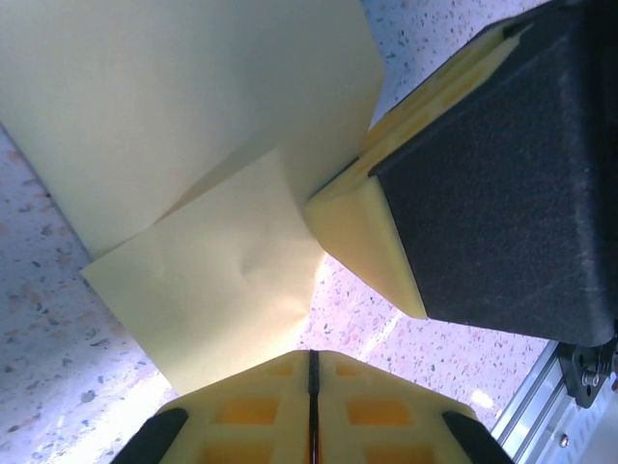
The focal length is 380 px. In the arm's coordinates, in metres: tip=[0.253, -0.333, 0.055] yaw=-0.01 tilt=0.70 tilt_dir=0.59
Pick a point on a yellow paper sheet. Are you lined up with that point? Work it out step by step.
Yellow paper sheet: at (127, 97)
Where the gripper would land if lowered straight down: (243, 321)
Error right in the image ≈ -0.034 m
Error up in the image ≈ 0.070 m
Image right, in the arm's axes = (cos(yaw), sin(yaw)) = (cos(-0.01), sin(-0.01)) = (1.000, -0.010)
Image up, in the arm's axes = (-sin(yaw), cos(yaw)) = (0.010, 1.000)
Move = error right * image right + error up * image up = -0.034 * (1.000, -0.010) + 0.070 * (0.010, 1.000) = (-0.033, 0.070) m
Target = tip + move = (0.253, -0.333) + (-0.033, 0.070) = (0.220, -0.263) m
Length of the move = sqrt((-0.033)^2 + 0.070^2) = 0.077 m
Lined up (within 0.02 m)? 0.077 >= 0.02, so no
